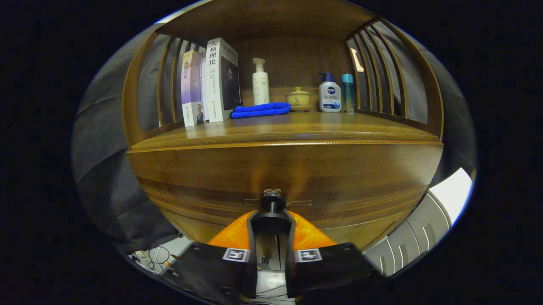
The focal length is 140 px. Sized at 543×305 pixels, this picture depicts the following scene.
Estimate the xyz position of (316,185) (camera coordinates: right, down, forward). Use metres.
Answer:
(0.040, 0.030, 0.127)

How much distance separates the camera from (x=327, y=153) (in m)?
0.113

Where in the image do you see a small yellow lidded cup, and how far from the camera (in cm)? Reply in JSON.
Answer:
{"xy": [298, 98], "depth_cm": 32.9}

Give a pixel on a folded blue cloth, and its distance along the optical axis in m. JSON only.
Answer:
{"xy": [261, 109], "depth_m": 0.290}

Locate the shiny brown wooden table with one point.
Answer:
(297,127)

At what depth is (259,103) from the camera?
33.1 centimetres

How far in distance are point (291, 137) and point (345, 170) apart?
0.062m

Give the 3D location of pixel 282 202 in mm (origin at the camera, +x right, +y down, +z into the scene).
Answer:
(8, 51, 131)

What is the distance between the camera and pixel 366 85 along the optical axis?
292 millimetres

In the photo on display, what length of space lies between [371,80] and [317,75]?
0.182 m

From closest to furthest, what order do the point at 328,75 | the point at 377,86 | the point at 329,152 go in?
the point at 329,152
the point at 377,86
the point at 328,75

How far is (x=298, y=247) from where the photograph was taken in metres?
0.073

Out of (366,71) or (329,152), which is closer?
(329,152)

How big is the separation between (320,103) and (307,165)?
30.3cm

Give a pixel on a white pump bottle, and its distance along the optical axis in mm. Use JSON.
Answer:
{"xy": [260, 84], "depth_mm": 311}

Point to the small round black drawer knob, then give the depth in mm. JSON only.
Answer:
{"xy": [272, 203], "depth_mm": 130}

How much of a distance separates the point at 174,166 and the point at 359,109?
19.98 inches

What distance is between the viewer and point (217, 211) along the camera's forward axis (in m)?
0.161

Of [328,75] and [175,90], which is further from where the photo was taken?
[328,75]

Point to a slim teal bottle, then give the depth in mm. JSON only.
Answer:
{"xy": [348, 91], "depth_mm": 310}

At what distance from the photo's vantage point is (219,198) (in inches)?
5.90

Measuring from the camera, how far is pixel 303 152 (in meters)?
0.115

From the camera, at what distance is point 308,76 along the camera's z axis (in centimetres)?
37.4
